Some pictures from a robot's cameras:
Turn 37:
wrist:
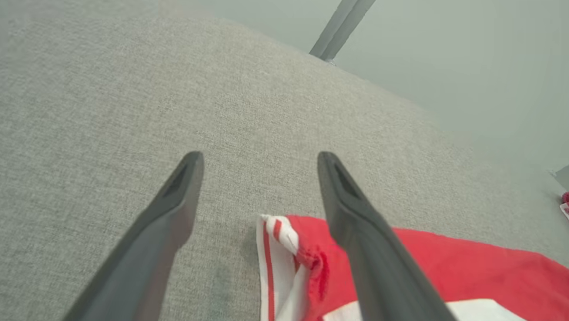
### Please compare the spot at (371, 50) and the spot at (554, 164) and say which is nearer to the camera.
the spot at (371, 50)

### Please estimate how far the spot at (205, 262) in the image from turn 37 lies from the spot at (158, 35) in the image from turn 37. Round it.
8 inches

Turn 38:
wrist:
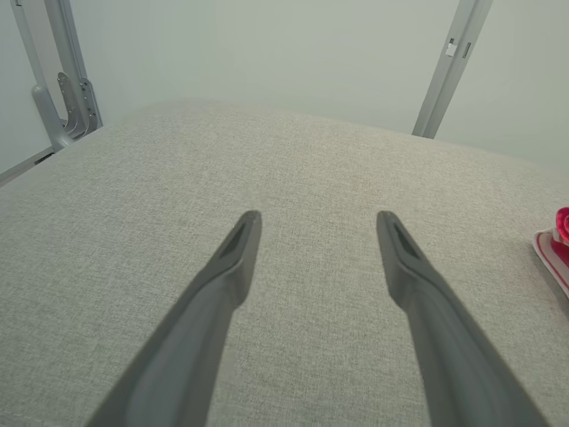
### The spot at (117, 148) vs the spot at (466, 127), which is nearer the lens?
the spot at (117, 148)

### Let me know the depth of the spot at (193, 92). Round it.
30 inches

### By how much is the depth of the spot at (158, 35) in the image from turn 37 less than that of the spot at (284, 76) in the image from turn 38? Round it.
18 inches

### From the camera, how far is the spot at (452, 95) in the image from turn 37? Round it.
30 inches

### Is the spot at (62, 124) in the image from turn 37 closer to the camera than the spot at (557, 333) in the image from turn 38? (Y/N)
Y

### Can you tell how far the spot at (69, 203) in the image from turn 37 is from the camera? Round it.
5 inches

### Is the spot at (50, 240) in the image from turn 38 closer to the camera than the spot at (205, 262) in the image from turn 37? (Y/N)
N

